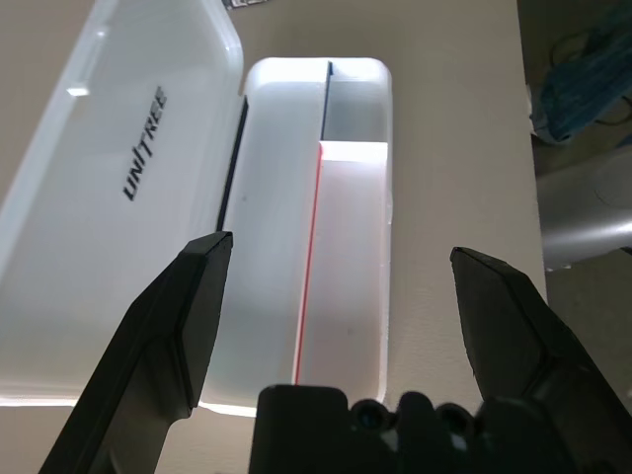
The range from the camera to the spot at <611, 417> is 6.4 cm.
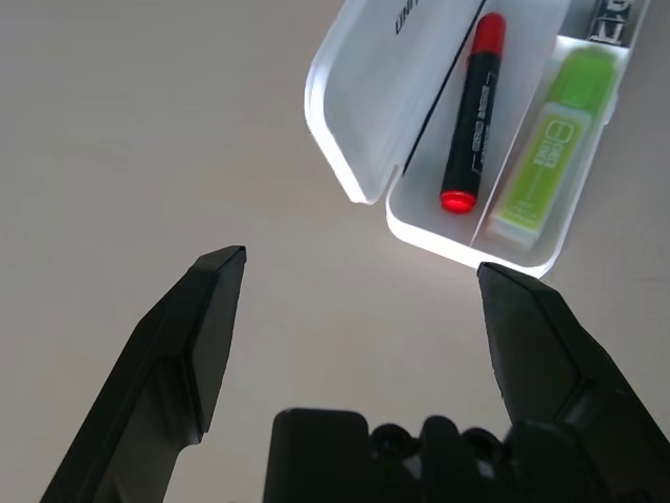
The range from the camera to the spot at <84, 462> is 6.0 cm.
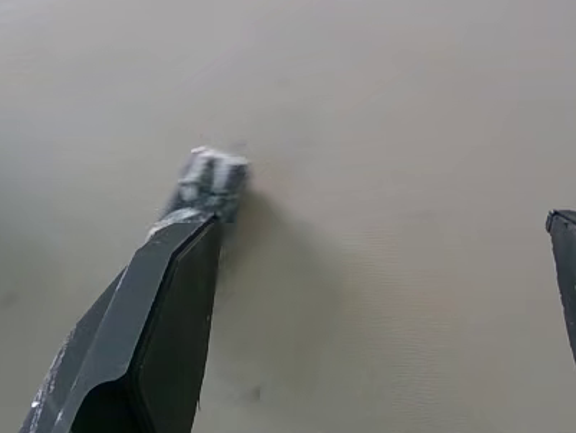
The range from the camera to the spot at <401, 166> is 16.5 cm.
